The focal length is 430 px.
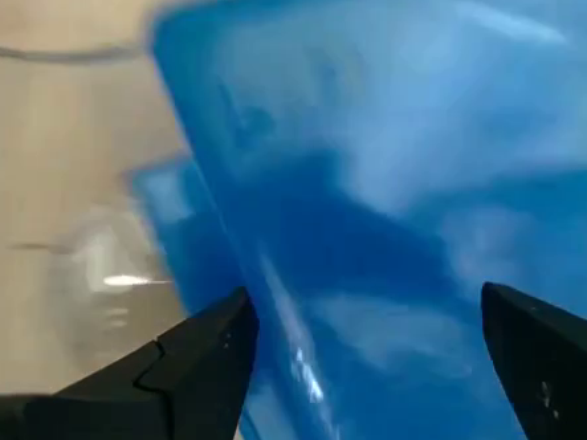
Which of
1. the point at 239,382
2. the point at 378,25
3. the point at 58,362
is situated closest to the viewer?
the point at 239,382

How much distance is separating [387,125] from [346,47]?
3.4 cm

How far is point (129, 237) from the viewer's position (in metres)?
0.15

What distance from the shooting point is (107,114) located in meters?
0.15

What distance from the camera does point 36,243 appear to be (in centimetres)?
14.5

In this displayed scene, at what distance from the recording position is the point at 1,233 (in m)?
0.14

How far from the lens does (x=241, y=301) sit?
9.5 cm

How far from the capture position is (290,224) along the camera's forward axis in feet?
0.51

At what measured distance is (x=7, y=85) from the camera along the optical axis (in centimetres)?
14.5

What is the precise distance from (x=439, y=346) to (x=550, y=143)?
109 mm

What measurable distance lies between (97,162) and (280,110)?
0.07 meters

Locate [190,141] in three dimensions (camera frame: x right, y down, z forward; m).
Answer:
(-0.035, -0.027, 0.148)

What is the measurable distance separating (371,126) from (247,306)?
0.10 meters

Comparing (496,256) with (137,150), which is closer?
(137,150)

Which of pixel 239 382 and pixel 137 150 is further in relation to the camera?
pixel 137 150

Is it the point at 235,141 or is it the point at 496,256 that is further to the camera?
the point at 496,256

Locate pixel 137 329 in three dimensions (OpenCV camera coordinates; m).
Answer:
(-0.053, 0.038, 0.151)

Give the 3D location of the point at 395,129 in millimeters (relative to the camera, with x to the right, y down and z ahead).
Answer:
(41, -36, 169)

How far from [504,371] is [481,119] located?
123 millimetres

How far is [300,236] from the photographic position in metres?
0.15

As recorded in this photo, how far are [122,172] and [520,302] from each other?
0.13 m

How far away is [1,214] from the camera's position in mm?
143

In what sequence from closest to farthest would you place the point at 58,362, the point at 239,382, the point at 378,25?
the point at 239,382, the point at 58,362, the point at 378,25
